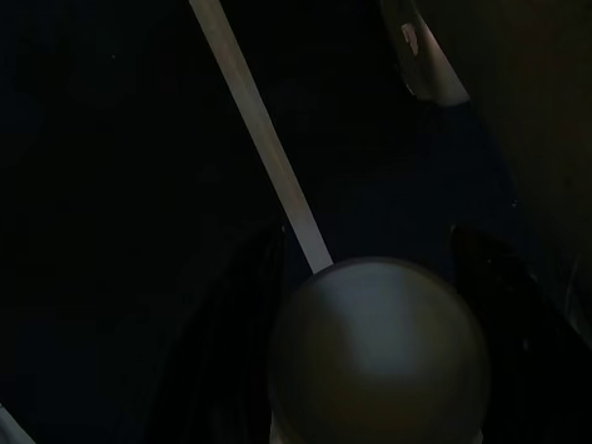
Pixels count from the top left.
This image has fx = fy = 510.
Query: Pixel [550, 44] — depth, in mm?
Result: 92mm
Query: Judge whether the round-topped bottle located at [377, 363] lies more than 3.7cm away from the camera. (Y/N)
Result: Y
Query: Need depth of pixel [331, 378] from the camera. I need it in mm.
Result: 80mm
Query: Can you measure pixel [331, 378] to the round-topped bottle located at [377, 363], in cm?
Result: 0.8cm
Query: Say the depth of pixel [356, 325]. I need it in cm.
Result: 8.3cm
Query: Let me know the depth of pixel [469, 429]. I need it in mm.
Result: 75mm
